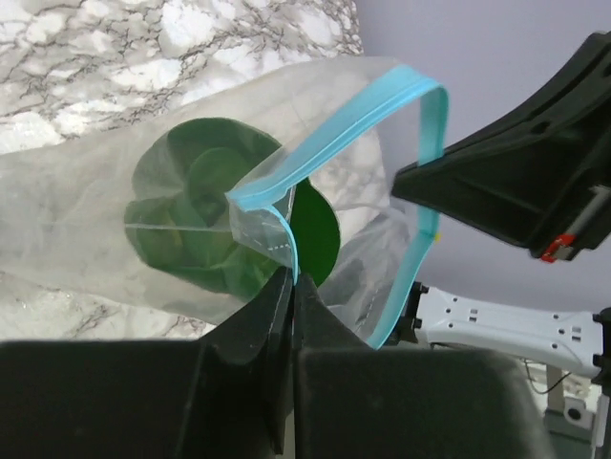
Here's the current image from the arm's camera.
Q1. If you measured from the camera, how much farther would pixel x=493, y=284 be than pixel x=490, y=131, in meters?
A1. 0.560 metres.

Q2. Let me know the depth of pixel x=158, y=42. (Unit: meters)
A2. 0.348 metres.

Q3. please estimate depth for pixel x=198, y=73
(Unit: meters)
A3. 0.386 metres.

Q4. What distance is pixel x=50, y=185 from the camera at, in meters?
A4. 0.275 metres.

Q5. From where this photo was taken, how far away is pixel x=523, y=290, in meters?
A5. 0.732 metres.

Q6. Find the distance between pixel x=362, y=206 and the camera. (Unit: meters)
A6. 0.666 metres.

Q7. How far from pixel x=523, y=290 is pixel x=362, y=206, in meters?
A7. 0.372 metres.

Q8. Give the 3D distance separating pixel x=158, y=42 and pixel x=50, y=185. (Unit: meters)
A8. 0.169 metres.

